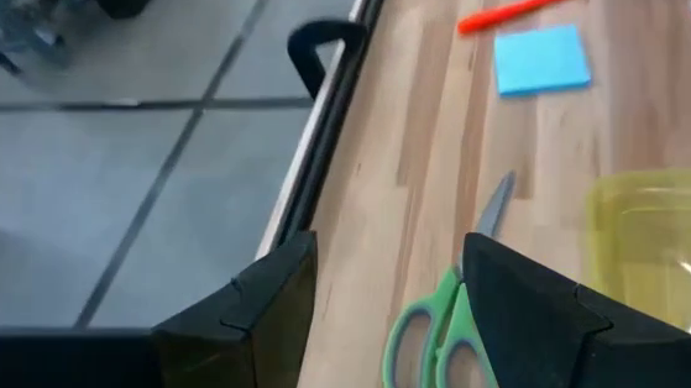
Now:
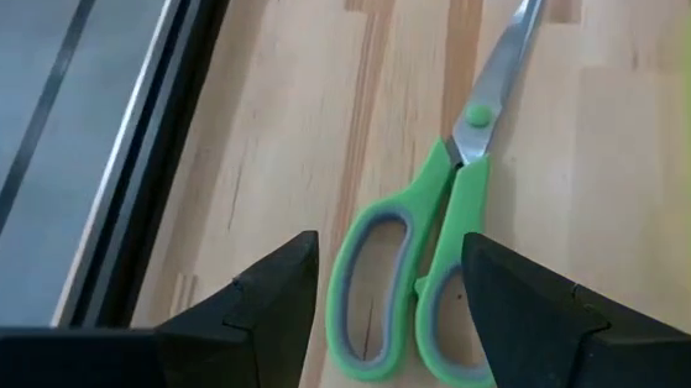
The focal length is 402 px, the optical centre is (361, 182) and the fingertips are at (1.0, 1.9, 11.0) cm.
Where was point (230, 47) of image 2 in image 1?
[328, 207]
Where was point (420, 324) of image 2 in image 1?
[438, 375]
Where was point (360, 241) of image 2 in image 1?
[402, 327]
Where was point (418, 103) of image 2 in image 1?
[438, 246]
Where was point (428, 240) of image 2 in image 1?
[443, 325]
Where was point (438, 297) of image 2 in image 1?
[449, 359]
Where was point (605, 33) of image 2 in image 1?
[547, 206]
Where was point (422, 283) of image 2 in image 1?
[439, 351]
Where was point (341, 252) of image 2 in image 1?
[391, 335]
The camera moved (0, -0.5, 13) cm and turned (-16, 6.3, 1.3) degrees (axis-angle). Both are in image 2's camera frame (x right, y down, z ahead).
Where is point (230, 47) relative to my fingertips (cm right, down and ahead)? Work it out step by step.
Match in image 1: (328, 207)
Lens distortion: small
With the camera's turn undone = (328, 207) rotated by (16, -6.3, -1.3) degrees = (281, 94)
Shift in x = 281 − 230 = 51 px
Pixels from centre = 281 − 361 = -80 px
Depth = (focal length × move right − pixels from centre × move ahead) ÷ shift = (402 × 0 − (-80) × 13) ÷ 51 = (0 − (-1040)) ÷ 51 = 1040 ÷ 51 = 20.4 cm
Right of the camera = (x − centre x) × depth ÷ focal length = (230 − 361) × 20.4 ÷ 402 = -6.6 cm
Down from the camera = (y − centre y) × depth ÷ focal length = (47 − 182) × 20.4 ÷ 402 = -6.9 cm
From the fingertips = (right, down, depth) − fingertips = (-6.6, -6.9, 20.4) − (1.0, 1.9, 11.0) = (-7.6, -8.8, 9.4) cm
Would the fingertips close on that exact spot? no
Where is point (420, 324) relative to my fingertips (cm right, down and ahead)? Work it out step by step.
Match in image 1: (438, 375)
Lens distortion: small
With the camera's turn undone = (438, 375) rotated by (16, -6.3, -1.3) degrees = (391, 247)
Shift in y = 247 − 324 = -77 px
Pixels from centre = 247 − 182 = 65 px
Depth = (focal length × move down − pixels from centre × move ahead) ÷ shift = (402 × (-0.5) − 65 × 13) ÷ (-77) = (-201 − 845) ÷ (-77) = -1046 ÷ (-77) = 13.6 cm
Right of the camera = (x − centre x) × depth ÷ focal length = (420 − 361) × 13.6 ÷ 402 = 2.0 cm
Down from the camera = (y − centre y) × depth ÷ focal length = (324 − 182) × 13.6 ÷ 402 = 4.8 cm
From the fingertips = (right, down, depth) − fingertips = (2.0, 4.8, 13.6) − (1.0, 1.9, 11.0) = (1.0, 2.9, 2.6) cm
Would the fingertips close on that exact spot? no
